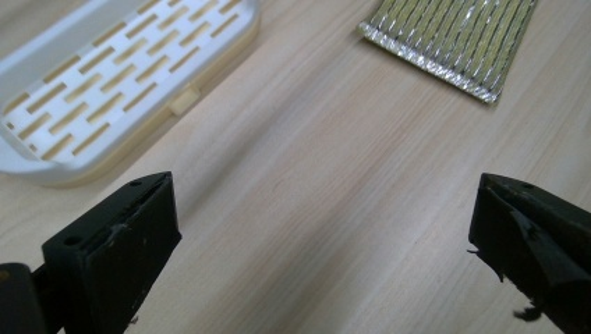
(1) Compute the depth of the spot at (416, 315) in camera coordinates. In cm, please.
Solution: 14.3
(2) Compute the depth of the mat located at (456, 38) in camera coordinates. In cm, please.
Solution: 19.8
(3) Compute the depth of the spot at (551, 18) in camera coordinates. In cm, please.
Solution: 20.8
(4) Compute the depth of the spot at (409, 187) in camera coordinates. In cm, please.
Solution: 16.3
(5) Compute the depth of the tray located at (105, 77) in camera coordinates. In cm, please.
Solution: 16.2
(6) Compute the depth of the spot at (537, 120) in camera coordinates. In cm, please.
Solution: 18.1
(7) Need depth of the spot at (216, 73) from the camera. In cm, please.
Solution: 17.9
